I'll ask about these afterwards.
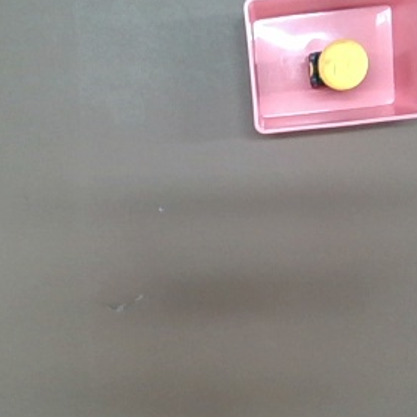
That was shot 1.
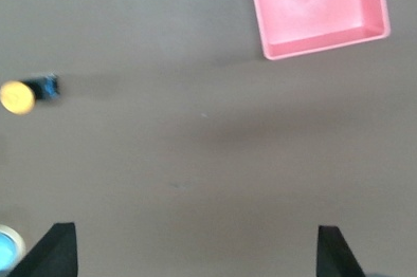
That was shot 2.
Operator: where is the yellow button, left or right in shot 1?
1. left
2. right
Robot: 2.
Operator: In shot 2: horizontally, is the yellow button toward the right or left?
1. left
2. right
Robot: 1.
